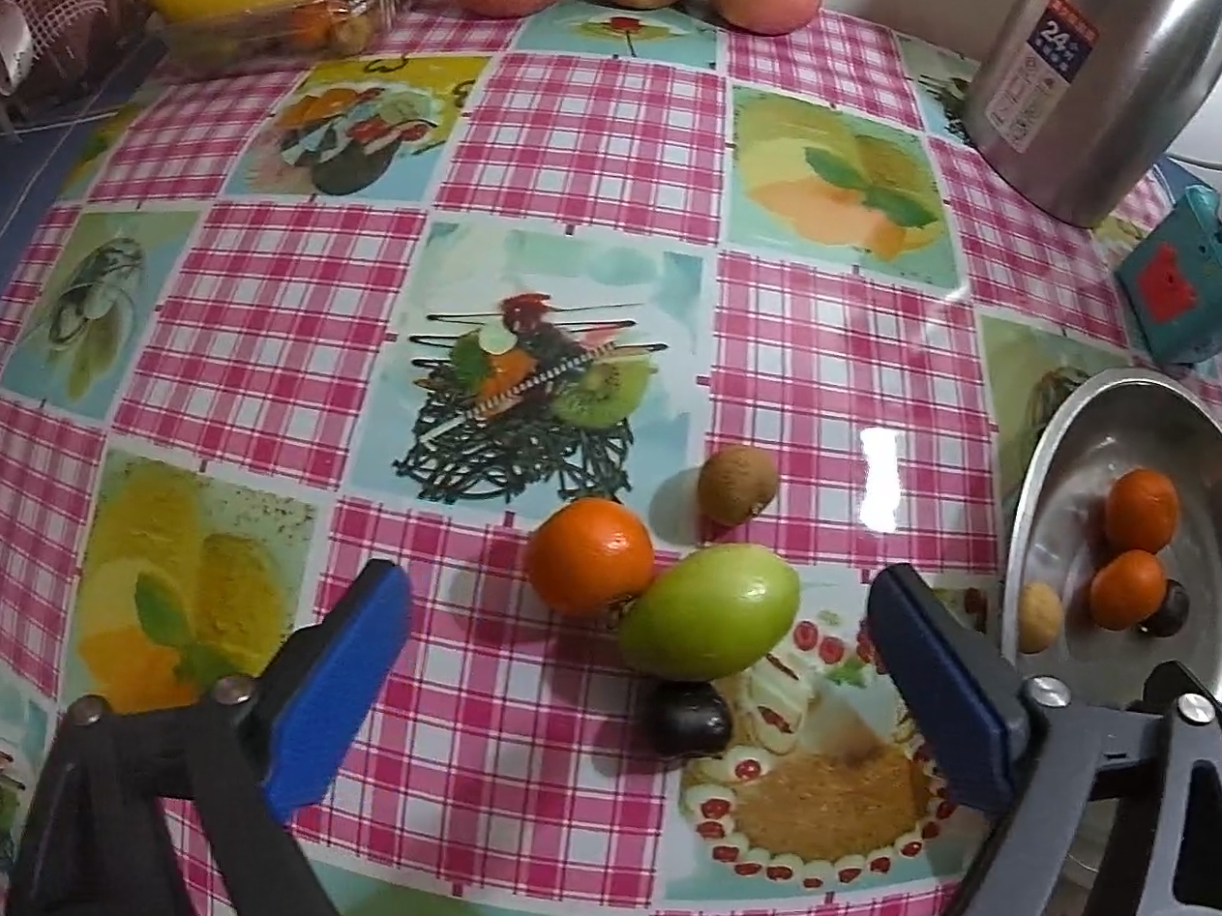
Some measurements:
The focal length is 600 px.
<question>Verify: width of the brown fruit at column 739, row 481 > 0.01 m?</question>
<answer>Yep</answer>
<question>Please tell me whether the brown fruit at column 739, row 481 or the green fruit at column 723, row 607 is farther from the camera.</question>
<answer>That's the brown fruit.</answer>
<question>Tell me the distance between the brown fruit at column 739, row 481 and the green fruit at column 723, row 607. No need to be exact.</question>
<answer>About 0.04 m, straight-line.</answer>
